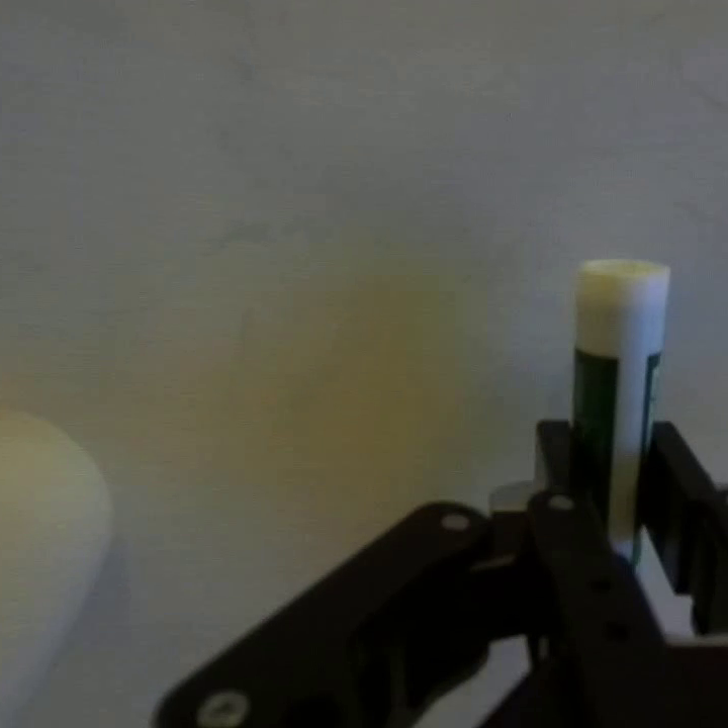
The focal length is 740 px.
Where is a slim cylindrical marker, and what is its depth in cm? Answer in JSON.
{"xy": [621, 284], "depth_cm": 14.3}
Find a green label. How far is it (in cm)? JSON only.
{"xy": [595, 367], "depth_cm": 14.8}
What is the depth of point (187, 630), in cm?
21.3
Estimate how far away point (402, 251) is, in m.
0.17
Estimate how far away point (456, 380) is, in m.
0.18
